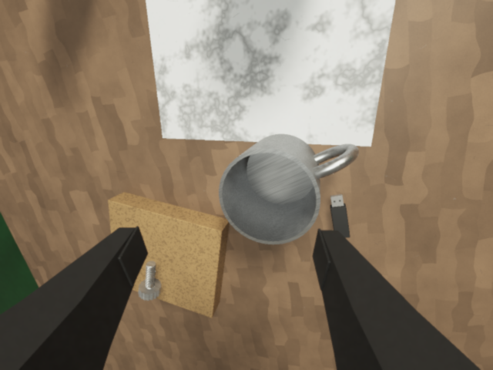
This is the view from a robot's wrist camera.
Which of the two, the spot at pixel (x=467, y=168) or the mug, is closer to the fingers of the gripper?
mug
What's the forward offset of the spot at pixel (x=179, y=209) from the fingertips along the tool axis in meters?
0.176
how much to nudge the hand left or right for the plug
Measure in meters.
right by 0.103
Does reaching the box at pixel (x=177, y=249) mean moving the hand left or right?
left
